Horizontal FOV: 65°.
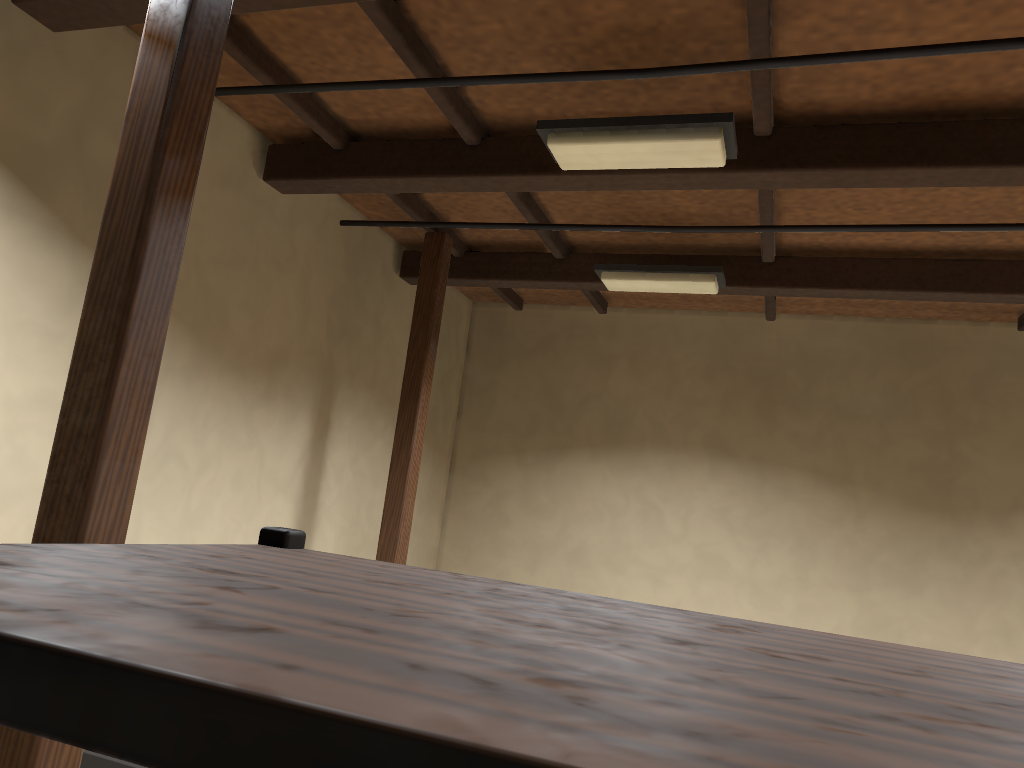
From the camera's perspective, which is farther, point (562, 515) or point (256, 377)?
point (562, 515)

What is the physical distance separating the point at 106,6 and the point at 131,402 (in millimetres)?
2316

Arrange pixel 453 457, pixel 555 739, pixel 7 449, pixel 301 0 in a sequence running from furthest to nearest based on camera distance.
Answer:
pixel 453 457 > pixel 7 449 > pixel 301 0 > pixel 555 739

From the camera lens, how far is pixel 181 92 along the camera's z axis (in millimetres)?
2630

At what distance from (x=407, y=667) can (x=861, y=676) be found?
22.2 cm

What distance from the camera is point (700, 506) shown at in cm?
850.6

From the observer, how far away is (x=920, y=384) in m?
8.06

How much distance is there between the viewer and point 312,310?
6.58 m

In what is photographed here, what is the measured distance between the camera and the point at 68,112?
4291 mm

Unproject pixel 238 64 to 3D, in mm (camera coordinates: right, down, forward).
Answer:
(-1669, -1950, 4879)

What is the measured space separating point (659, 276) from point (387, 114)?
2.40 m

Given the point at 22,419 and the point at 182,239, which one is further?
the point at 22,419

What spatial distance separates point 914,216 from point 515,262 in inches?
129.54

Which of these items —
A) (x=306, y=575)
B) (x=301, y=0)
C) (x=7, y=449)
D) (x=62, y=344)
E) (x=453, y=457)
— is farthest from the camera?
(x=453, y=457)

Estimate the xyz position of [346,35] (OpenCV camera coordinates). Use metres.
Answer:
(-0.915, -1.926, 4.418)

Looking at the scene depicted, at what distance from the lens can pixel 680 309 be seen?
8971 mm

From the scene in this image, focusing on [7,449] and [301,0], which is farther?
[7,449]

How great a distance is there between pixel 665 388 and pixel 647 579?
2079mm

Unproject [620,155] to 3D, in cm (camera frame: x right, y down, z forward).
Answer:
(57.2, -120.5, 421.5)

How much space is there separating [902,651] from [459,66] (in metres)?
4.59

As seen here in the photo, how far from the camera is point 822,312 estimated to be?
839.4cm

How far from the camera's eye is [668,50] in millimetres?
4174

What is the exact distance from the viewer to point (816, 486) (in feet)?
26.85
